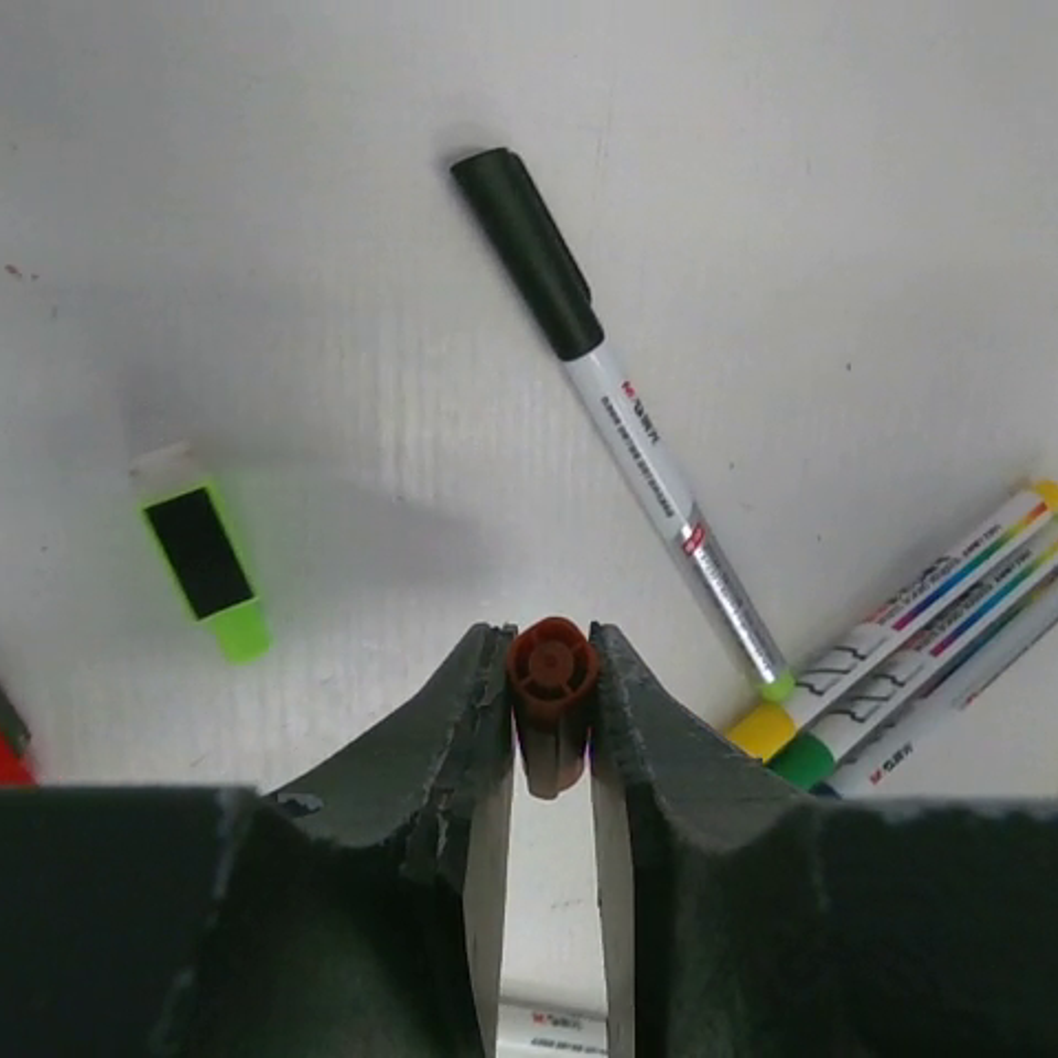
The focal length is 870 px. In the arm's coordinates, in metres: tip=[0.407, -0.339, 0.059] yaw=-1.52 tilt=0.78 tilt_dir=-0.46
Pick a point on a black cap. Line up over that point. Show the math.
Black cap: at (494, 181)
Where the gripper would land: (478, 589)
Gap right in the image ≈ 0.000 m
Gap up in the image ≈ 0.079 m
Image right, in the arm's axes = (cos(yaw), sin(yaw)) = (cos(-1.52), sin(-1.52)) = (0.051, -0.999)
Image up, in the arm's axes = (-sin(yaw), cos(yaw)) = (0.999, 0.051)
Move = gap right × image right + gap up × image up = 0.000 × (0.051, -0.999) + 0.079 × (0.999, 0.051) = (0.079, 0.004) m
Target = tip + move = (0.407, -0.339) + (0.079, 0.004) = (0.486, -0.335) m
Distance to move = √(0.079² + 0.004²) = 0.079 m
Lined up before moving (within 0.02 m)? 0.079 ≥ 0.02, so no
